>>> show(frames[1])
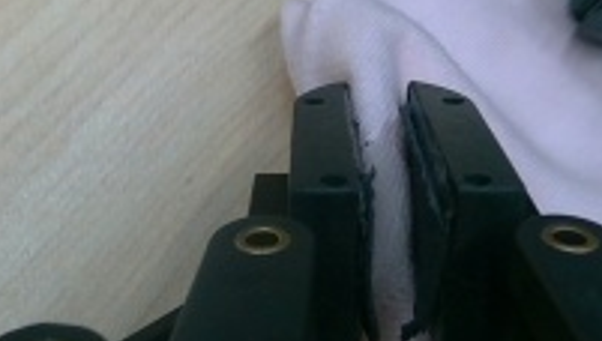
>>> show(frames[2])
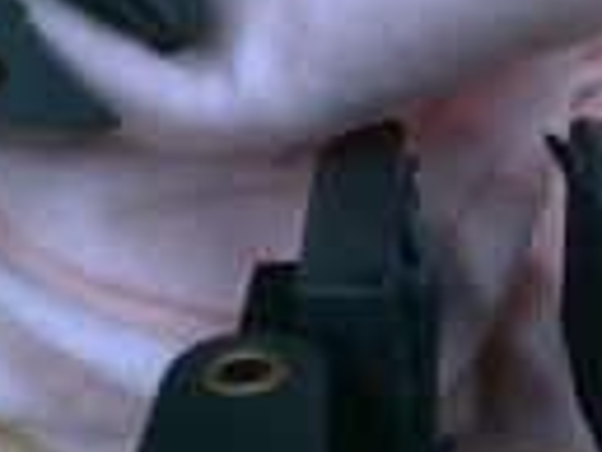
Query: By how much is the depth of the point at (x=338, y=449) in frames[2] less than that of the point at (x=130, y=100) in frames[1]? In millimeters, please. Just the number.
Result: 58
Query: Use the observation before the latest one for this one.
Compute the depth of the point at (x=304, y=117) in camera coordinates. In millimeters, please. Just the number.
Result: 95
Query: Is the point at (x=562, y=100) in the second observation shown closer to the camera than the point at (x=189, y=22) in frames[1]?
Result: yes
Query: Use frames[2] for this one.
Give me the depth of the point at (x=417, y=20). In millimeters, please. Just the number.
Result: 77
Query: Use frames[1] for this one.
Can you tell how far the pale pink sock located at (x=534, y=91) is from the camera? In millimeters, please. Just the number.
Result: 119
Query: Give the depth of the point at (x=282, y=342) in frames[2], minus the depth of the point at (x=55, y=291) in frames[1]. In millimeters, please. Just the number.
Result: -44
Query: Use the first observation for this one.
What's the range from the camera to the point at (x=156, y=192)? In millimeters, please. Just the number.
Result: 116
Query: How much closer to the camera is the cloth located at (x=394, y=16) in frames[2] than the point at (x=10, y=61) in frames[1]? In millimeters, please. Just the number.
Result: 46
